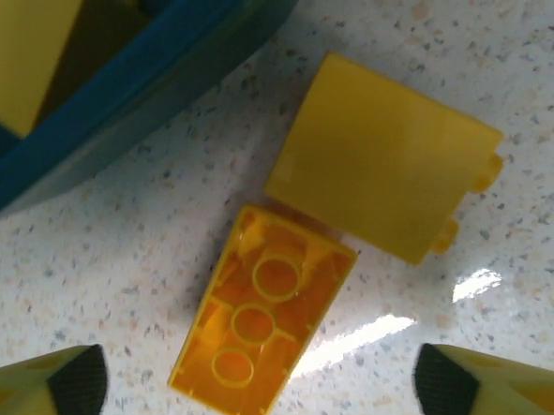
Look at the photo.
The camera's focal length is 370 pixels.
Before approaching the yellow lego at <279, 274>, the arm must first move 0.005 meters right and 0.017 meters up.
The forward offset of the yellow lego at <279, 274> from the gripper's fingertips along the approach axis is 0.015 meters.
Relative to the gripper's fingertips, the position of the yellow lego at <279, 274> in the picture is higher.
